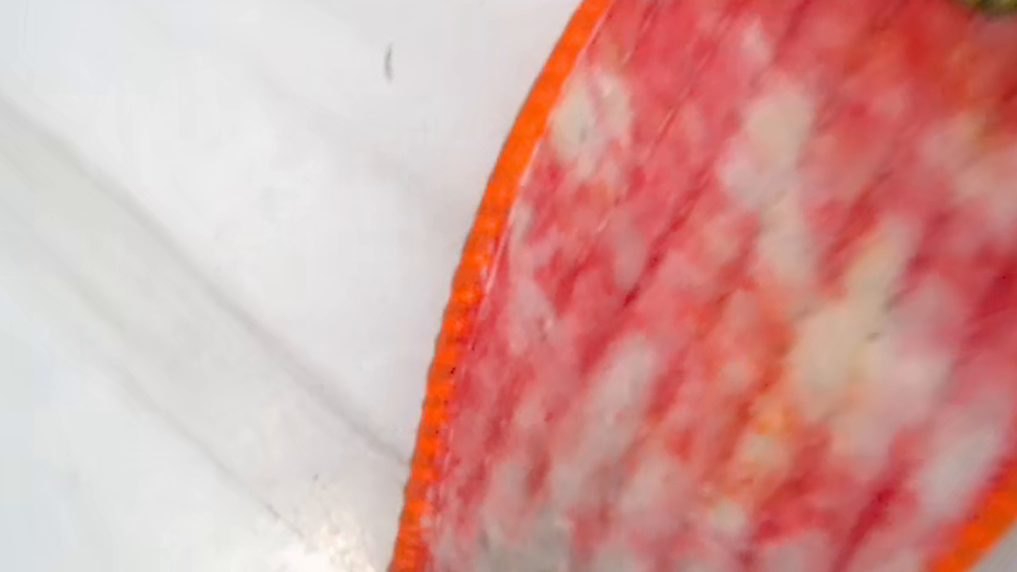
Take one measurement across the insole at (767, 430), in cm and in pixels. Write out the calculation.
Actual size ≈ 7.0 cm
Edge pixels: (464, 256), (979, 552)
Apparent size = √((979 - 464)² + (552 - 256)²) = 594 px
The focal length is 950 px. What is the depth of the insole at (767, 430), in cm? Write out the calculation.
Depth = focal length · actual size / apparent size = 950 · 7.0 / 594 = 11.2 cm
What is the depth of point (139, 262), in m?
0.149
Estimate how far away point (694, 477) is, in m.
0.113
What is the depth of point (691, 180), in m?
0.116
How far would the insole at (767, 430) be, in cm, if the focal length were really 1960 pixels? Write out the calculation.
Depth = focal length · actual size / apparent size = 1960 · 7.0 / 594 = 23.1 cm
